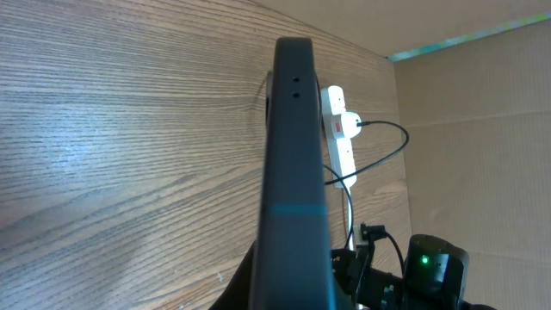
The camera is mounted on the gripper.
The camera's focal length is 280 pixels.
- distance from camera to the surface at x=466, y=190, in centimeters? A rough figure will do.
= 80
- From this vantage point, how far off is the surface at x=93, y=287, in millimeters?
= 259
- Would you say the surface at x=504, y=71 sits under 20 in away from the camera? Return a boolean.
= False
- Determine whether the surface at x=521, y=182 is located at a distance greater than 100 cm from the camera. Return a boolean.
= False
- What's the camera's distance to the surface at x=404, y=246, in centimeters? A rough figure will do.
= 84
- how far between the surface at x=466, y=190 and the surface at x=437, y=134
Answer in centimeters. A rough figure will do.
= 18
